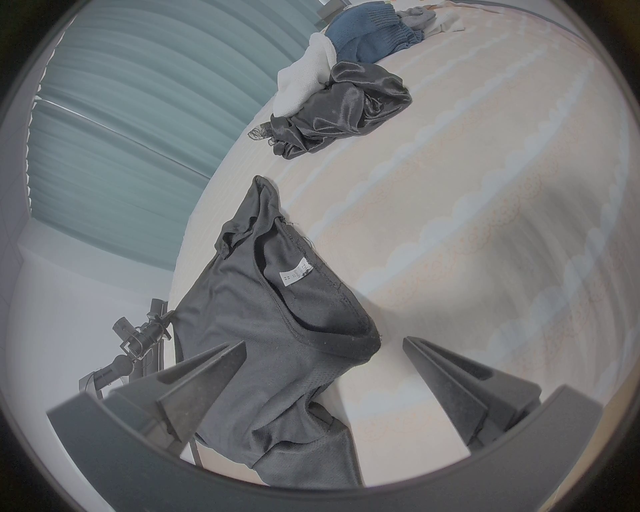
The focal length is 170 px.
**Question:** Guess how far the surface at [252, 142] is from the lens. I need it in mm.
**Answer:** 539 mm

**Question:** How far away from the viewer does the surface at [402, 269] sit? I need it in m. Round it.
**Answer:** 0.11 m

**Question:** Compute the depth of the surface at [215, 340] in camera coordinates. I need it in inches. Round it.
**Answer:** 9 in

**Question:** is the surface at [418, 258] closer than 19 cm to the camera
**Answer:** yes

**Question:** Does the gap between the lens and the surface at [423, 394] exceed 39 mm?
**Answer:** yes

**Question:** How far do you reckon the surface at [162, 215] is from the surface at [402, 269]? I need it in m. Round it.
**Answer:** 2.23 m

